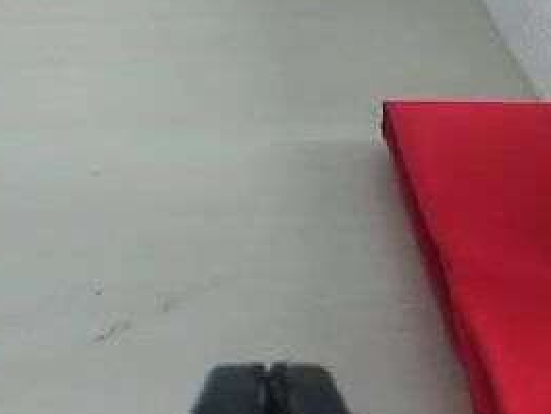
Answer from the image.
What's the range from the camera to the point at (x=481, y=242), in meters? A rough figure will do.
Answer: 0.40
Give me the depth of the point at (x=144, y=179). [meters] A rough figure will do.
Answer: 0.46
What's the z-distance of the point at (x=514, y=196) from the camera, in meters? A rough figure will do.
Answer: 0.42
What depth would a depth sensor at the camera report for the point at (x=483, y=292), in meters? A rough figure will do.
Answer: 0.38
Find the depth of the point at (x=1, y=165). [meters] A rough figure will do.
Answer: 0.47
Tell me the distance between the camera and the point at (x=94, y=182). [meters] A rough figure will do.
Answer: 0.46
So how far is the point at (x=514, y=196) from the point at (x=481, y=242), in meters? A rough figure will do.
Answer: 0.04
